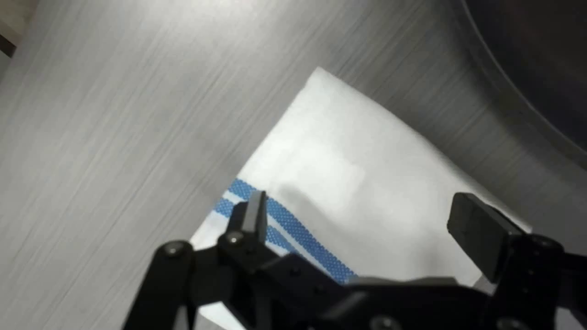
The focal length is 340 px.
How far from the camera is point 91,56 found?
0.200m

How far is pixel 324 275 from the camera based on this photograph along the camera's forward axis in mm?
90

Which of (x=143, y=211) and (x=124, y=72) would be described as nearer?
(x=124, y=72)

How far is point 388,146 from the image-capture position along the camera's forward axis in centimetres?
17.7

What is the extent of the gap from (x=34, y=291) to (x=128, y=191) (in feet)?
0.395

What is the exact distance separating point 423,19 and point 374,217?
0.354ft

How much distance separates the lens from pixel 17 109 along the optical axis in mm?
215

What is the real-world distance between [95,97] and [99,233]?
9.3cm

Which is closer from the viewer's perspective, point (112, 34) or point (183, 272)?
point (183, 272)

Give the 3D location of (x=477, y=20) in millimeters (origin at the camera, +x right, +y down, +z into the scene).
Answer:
(86, -69, 159)

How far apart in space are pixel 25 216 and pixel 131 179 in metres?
0.088

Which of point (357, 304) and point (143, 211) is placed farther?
point (143, 211)

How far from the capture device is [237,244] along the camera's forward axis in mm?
110

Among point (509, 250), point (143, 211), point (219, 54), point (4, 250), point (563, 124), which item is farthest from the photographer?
point (4, 250)

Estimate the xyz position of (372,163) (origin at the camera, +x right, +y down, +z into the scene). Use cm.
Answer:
(4.1, -0.1, 18.0)

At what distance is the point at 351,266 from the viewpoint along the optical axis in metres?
0.196

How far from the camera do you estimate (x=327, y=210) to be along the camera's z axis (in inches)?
7.39

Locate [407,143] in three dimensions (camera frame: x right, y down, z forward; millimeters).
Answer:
(59, -12, 176)

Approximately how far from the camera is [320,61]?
0.612ft

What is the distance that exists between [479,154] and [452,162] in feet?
0.054

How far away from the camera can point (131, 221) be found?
0.227 meters

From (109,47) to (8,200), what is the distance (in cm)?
13.5

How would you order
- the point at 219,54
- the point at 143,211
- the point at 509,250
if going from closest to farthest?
1. the point at 509,250
2. the point at 219,54
3. the point at 143,211
